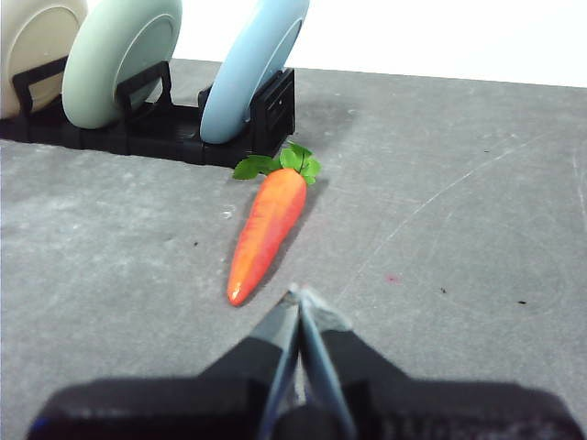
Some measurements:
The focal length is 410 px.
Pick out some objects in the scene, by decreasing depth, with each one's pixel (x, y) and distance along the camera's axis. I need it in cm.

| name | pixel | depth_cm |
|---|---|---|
| black dish rack | [164, 129] | 50.5 |
| blue plate | [263, 47] | 35.7 |
| orange carrot | [280, 200] | 33.6 |

